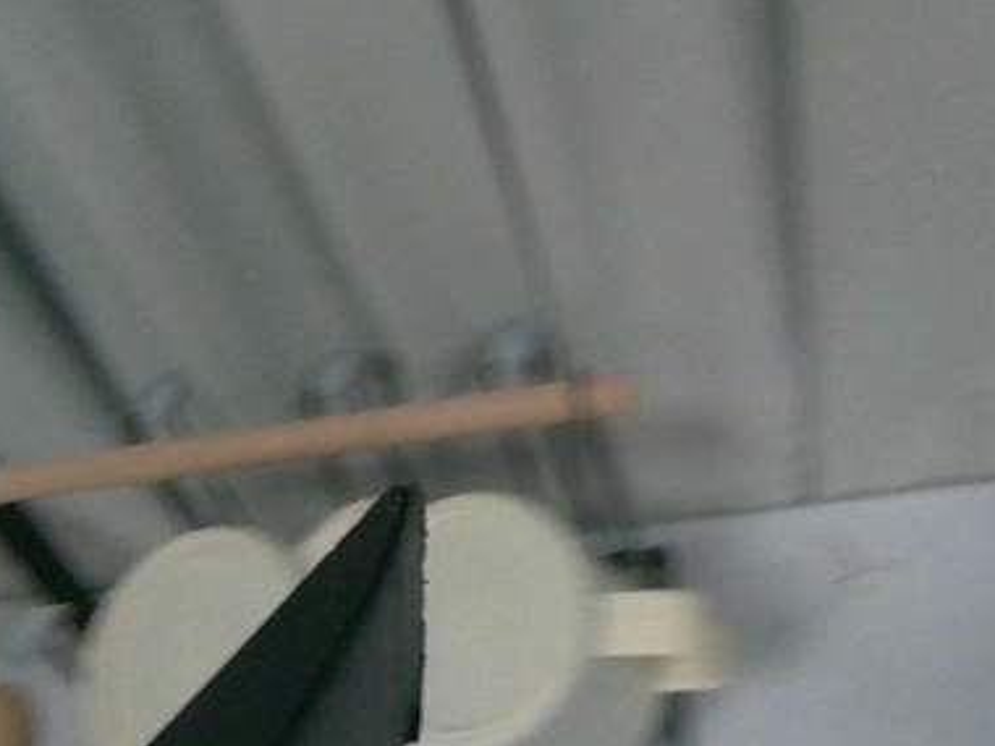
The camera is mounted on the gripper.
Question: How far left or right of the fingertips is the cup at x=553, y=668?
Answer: 0.021 m to the left

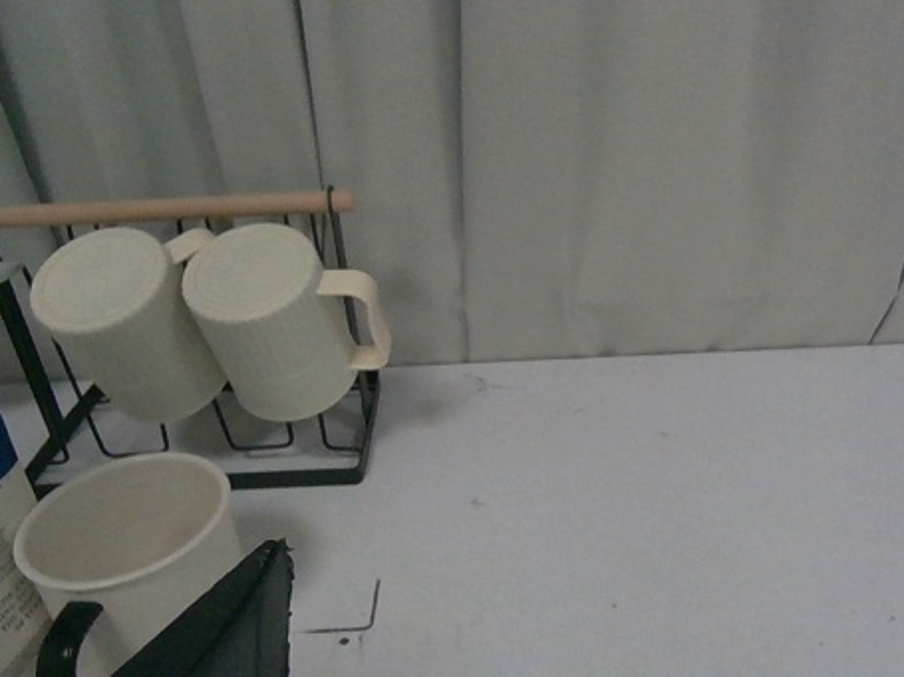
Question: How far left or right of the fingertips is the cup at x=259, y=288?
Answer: 0.150 m to the left

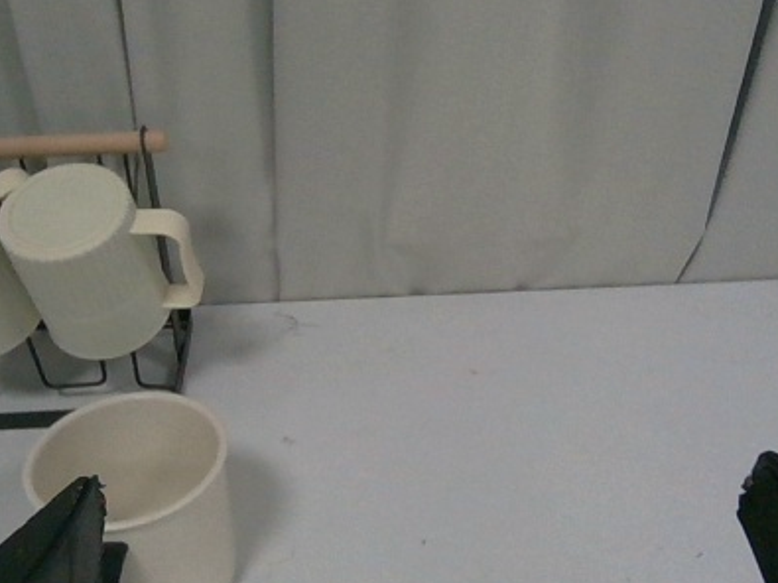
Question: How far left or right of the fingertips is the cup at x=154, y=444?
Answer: 0.102 m to the left

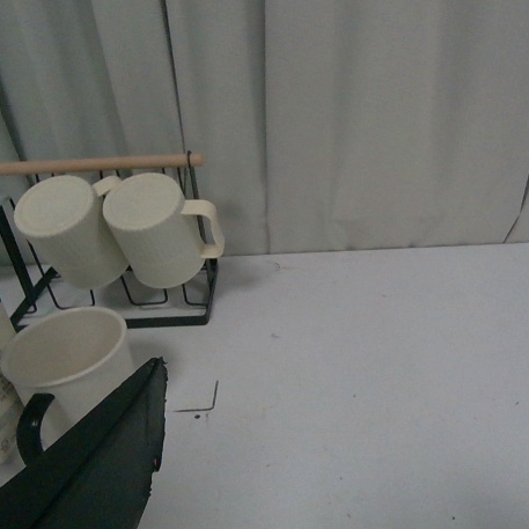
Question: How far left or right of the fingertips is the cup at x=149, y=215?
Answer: 0.146 m to the left

